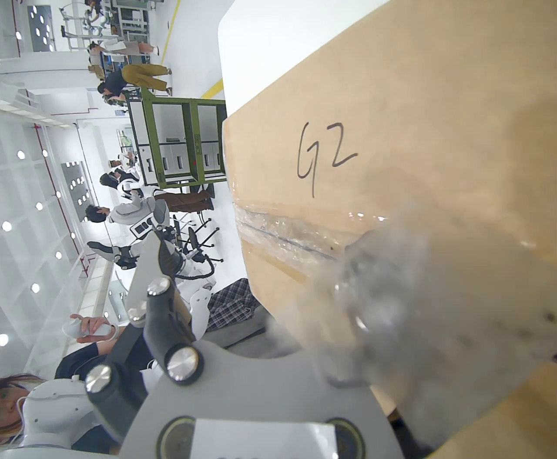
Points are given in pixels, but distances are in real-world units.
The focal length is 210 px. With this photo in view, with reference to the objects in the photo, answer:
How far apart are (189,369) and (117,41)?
6.11 m

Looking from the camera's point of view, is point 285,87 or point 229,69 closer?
point 285,87

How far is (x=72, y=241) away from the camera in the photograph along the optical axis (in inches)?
207.27

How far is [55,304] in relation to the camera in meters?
4.17

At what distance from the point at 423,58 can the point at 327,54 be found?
0.149ft

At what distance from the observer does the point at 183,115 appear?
5.514 feet

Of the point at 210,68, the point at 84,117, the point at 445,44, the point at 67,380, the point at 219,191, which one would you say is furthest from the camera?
the point at 84,117

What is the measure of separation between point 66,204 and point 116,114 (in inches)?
105.37

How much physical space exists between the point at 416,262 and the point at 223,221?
3066mm

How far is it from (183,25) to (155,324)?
3.89 m

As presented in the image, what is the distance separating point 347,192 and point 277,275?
0.13 m

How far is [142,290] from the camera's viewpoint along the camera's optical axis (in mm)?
84

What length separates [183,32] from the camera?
8.750ft

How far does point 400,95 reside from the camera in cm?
7.0

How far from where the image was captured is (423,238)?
7.3 centimetres

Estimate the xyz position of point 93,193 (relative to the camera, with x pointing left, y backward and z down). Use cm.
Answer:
(470.6, -531.2, -76.5)

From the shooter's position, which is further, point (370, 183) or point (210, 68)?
point (210, 68)

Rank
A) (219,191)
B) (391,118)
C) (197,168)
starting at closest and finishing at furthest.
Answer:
(391,118) → (197,168) → (219,191)

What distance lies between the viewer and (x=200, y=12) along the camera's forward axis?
7.031 feet

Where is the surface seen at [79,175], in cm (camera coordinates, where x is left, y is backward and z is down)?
(496.8, -514.1, -121.2)

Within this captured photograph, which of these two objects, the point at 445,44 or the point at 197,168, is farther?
the point at 197,168

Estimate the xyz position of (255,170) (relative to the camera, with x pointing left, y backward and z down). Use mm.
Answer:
(14, -181, -45)

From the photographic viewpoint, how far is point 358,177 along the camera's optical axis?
0.09 m
